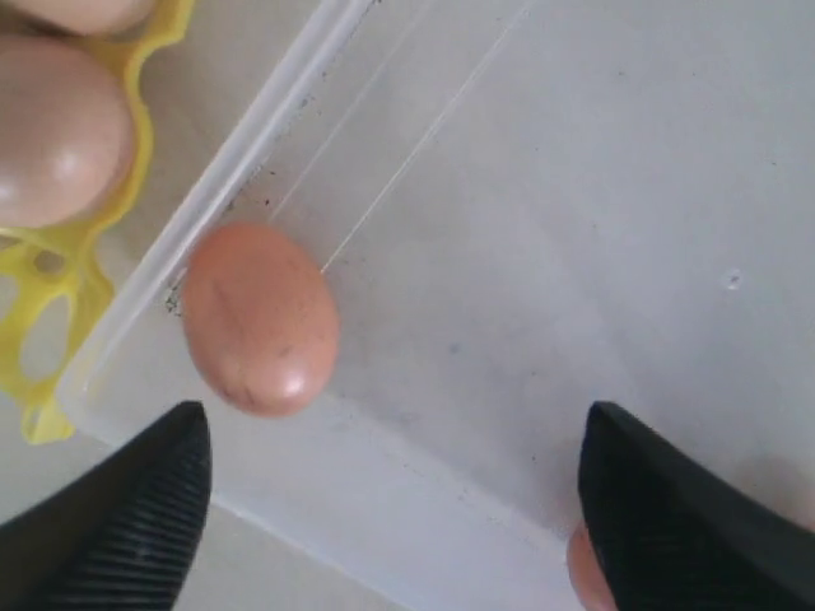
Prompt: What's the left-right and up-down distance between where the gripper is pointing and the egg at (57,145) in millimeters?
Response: left by 73 millimeters; up by 51 millimeters

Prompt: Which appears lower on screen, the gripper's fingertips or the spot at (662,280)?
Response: the gripper's fingertips

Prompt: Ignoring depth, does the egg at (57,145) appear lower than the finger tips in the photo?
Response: no

